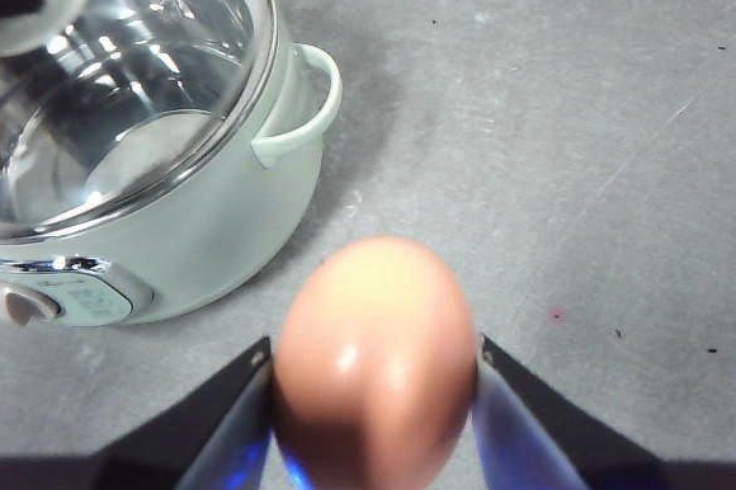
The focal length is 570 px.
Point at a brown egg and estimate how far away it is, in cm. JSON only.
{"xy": [376, 357], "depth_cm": 10.0}
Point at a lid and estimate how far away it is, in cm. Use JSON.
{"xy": [97, 97], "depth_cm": 42.4}
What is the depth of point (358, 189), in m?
0.425
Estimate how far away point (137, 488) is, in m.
0.065
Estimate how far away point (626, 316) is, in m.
0.357
